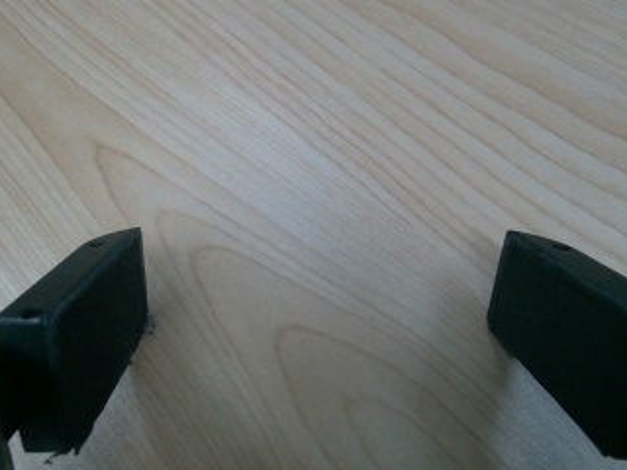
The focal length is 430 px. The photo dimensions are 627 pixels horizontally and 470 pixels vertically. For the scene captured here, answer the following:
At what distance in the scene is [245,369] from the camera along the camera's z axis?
0.09 m

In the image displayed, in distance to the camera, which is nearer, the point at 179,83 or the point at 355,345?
the point at 355,345

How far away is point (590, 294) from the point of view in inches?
2.69

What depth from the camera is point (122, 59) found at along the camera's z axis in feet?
0.45

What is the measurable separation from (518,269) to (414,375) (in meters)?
0.03

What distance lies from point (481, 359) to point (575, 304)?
0.03 metres

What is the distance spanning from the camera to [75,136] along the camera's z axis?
0.12 meters

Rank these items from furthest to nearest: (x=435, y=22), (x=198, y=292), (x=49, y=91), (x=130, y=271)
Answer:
(x=435, y=22)
(x=49, y=91)
(x=198, y=292)
(x=130, y=271)

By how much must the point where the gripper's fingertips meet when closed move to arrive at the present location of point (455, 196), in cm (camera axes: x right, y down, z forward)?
(3.9, -1.7, 0.6)

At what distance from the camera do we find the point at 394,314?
102 mm

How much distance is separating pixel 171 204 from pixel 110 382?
0.05m

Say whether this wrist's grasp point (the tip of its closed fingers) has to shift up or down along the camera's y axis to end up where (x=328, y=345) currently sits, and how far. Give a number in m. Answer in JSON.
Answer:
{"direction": "down", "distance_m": 0.019}

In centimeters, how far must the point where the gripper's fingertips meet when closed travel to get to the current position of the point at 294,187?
2.0

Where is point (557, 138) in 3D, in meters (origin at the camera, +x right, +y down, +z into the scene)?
(0.071, -0.029, 0.132)

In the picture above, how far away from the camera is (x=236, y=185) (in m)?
0.12

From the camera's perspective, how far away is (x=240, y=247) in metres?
0.11

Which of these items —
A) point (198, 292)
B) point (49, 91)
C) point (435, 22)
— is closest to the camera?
point (198, 292)

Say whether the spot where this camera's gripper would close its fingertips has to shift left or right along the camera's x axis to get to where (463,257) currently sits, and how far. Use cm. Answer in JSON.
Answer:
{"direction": "right", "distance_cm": 3.9}

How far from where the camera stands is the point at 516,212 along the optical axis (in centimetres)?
11.8

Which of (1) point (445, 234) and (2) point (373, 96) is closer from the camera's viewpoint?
(1) point (445, 234)

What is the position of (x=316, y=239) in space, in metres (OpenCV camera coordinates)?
(0.000, 0.001, 0.110)

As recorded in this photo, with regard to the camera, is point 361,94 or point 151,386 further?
point 361,94

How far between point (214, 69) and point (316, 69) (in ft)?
0.11

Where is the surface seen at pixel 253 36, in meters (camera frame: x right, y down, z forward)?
(-0.021, -0.069, 0.145)

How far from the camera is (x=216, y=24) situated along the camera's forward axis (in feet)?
0.48

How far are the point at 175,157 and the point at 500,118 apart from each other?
0.321 feet

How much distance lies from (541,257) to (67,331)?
78 mm
